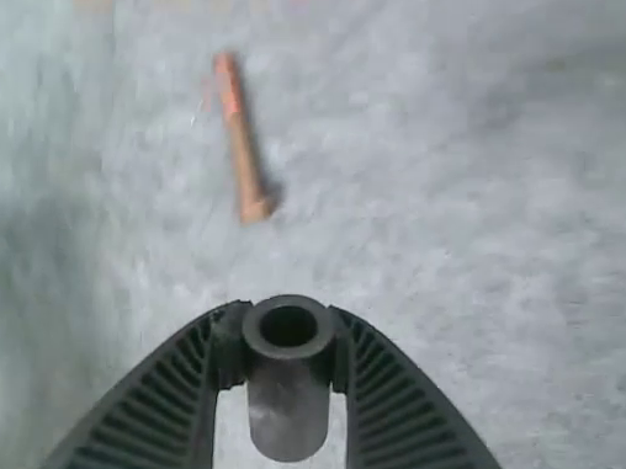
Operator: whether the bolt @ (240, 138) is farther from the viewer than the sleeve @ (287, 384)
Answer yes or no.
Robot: yes
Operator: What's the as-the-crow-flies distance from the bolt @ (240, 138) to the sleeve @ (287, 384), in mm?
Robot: around 161 mm
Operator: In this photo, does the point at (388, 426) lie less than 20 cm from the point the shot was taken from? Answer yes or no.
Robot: yes
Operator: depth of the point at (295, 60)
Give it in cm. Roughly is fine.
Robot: around 26 cm
